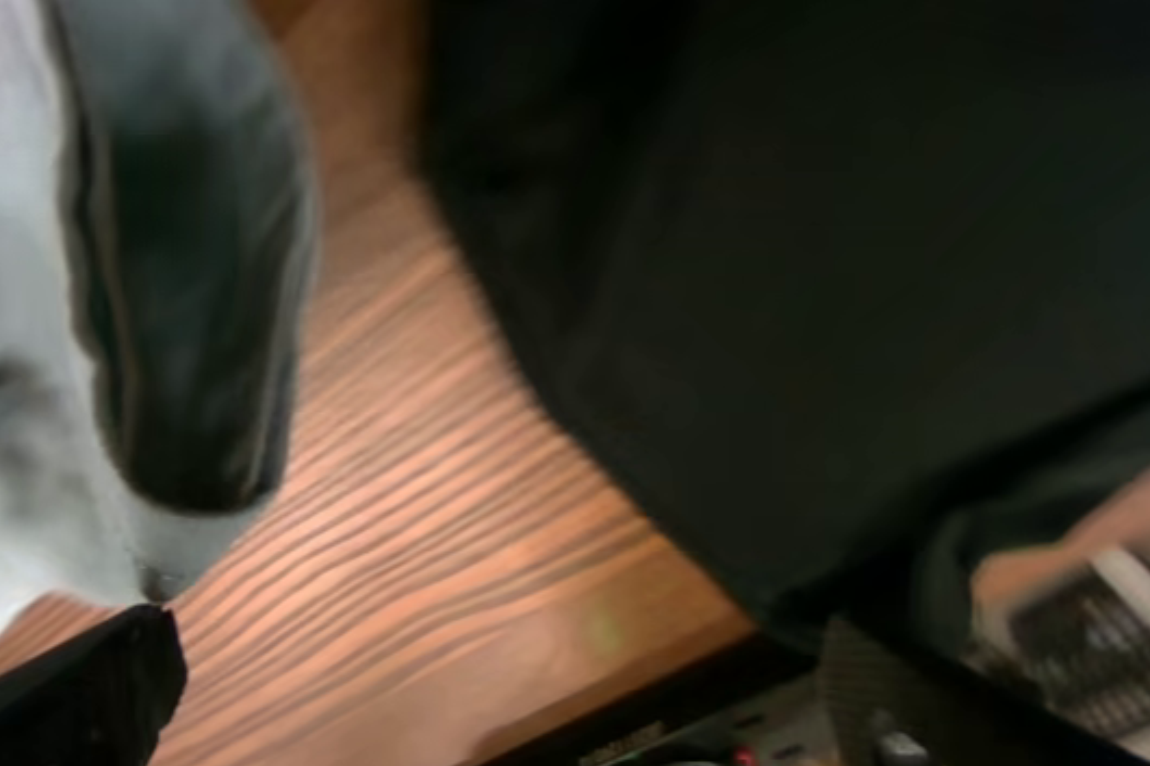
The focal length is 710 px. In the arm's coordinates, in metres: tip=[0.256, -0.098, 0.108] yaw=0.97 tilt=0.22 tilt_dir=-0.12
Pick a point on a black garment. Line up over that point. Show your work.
Black garment: at (823, 209)
Spot straight below the gripper: (460, 263)
Offset right in the picture ≈ 0.099 m
Offset up in the picture ≈ 0.011 m
Picture right, in the arm's axes = (cos(yaw), sin(yaw)) = (cos(0.97), sin(0.97)) = (0.565, 0.825)
Picture up, in the arm's axes = (-sin(yaw), cos(yaw)) = (-0.825, 0.565)
Move = offset right × picture right + offset up × picture up = 0.099 × (0.565, 0.825) + 0.011 × (-0.825, 0.565) = (0.047, 0.088) m
Target = tip + move = (0.256, -0.098) + (0.047, 0.088) = (0.303, -0.010) m
Distance to move = √(0.047² + 0.088²) = 0.100 m
Lined up before moving (within 0.02 m)? 0.100 ≥ 0.02, so no
